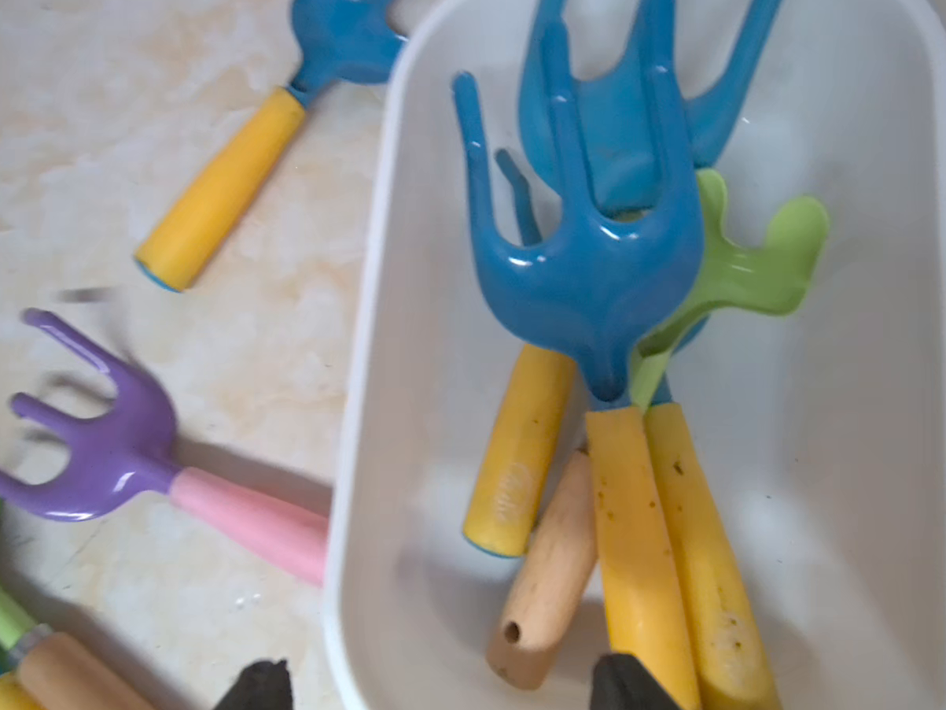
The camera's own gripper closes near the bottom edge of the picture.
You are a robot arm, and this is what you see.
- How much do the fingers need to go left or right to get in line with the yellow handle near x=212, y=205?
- My estimate is 10.4 cm to the left.
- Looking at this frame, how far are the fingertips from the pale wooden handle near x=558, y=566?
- About 9.3 cm straight-line.
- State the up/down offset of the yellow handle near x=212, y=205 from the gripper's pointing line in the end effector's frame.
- About 5.4 cm up.
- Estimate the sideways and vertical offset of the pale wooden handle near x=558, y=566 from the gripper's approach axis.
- It's 4.1 cm to the right and 3.9 cm down in the gripper's frame.
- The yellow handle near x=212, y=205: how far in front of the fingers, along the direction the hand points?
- Roughly 19.3 cm ahead of the tips.
